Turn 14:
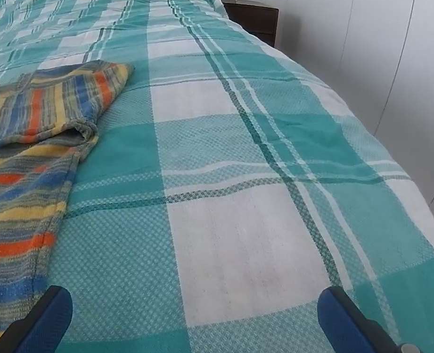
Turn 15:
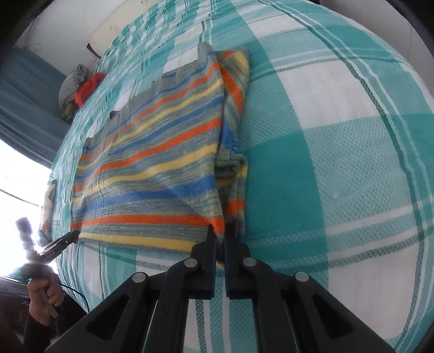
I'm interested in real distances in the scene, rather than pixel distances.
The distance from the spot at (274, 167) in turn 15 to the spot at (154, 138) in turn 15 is 13.2 cm.
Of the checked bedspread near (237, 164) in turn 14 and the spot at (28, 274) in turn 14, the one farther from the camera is the checked bedspread near (237, 164) in turn 14.
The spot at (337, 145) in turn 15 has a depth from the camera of 8.7 cm.
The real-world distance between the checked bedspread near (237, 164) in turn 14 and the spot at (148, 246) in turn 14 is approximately 8.9 cm.
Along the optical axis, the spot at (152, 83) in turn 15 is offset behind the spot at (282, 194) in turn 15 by 12.2 cm.
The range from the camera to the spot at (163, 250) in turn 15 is 12.5 cm.
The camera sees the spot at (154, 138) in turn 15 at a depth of 17.1 cm.
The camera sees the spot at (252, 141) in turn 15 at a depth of 11.8 cm.
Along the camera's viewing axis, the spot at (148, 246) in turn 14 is 15.1 cm out.
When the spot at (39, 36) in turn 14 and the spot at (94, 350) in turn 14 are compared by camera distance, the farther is the spot at (39, 36) in turn 14.
